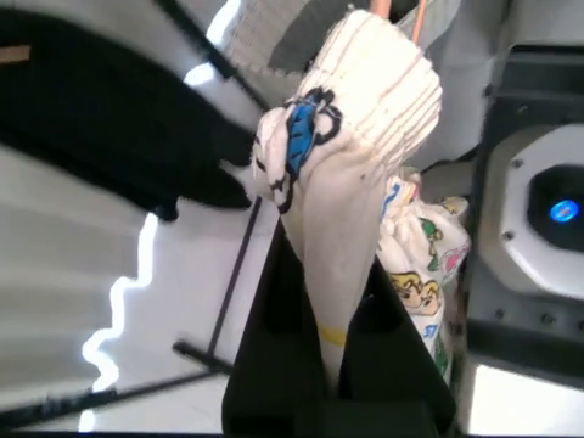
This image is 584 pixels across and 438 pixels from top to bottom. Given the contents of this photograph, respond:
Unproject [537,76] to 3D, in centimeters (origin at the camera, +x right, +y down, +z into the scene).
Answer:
(21.5, -12.6, 35.3)

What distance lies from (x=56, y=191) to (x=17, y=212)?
0.112m

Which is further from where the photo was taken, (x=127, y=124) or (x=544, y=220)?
(x=127, y=124)

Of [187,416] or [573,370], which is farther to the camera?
[187,416]

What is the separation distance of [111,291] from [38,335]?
25.2 cm

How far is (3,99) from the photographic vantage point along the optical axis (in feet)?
1.574

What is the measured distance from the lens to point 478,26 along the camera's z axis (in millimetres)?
1168

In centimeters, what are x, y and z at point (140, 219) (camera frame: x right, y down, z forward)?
(-51.9, 0.2, 134.6)

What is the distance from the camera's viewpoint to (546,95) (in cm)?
35.3

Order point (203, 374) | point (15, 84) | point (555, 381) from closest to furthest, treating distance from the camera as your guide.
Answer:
1. point (555, 381)
2. point (15, 84)
3. point (203, 374)

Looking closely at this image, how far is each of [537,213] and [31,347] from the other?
1265mm

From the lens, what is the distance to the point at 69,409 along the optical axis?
2.185 ft

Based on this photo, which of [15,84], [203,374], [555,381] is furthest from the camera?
[203,374]

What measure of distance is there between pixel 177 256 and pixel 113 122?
0.799 meters

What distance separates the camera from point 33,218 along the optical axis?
100.4 centimetres

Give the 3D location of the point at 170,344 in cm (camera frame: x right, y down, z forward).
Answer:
(-38.7, 40.3, 125.6)

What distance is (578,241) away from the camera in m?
0.324

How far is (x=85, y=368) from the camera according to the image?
126.0cm

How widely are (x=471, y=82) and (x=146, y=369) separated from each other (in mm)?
1316

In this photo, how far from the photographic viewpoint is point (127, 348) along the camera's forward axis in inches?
50.62

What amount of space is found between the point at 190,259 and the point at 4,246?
0.520 meters

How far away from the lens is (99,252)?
3.966 ft

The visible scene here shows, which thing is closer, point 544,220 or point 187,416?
point 544,220
